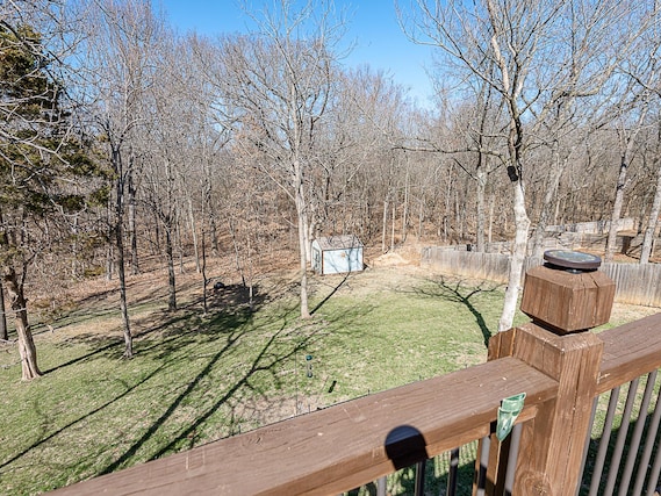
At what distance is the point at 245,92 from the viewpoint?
9.79 m

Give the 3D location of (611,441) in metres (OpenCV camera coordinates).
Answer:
(3.67, 2.53, 4.27)

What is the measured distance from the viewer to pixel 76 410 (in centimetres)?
693

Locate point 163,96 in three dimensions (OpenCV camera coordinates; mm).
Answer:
(-5845, -5290, 11489)

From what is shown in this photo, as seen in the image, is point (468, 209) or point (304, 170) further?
point (468, 209)

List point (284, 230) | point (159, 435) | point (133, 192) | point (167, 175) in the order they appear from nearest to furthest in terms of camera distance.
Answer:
1. point (159, 435)
2. point (133, 192)
3. point (167, 175)
4. point (284, 230)

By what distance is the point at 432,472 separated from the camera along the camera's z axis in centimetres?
419

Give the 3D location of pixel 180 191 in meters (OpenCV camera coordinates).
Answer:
(-7.48, -2.85, 16.41)

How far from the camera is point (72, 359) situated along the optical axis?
9559 millimetres

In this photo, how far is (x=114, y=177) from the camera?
328 inches

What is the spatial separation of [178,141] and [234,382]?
10.2 metres

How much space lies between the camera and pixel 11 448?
5938 millimetres

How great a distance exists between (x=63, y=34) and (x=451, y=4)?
5520 mm

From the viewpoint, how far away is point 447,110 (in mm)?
10044

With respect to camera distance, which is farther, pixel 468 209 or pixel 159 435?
pixel 468 209

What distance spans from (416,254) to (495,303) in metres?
7.83

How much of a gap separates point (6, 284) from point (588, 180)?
1383 inches

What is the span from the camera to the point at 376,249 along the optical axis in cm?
2265

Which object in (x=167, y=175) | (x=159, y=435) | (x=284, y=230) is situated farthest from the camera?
(x=284, y=230)

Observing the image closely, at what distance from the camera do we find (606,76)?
16.0 ft

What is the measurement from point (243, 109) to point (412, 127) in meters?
12.2

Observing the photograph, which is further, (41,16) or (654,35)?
(654,35)

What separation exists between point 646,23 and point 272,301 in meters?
12.2
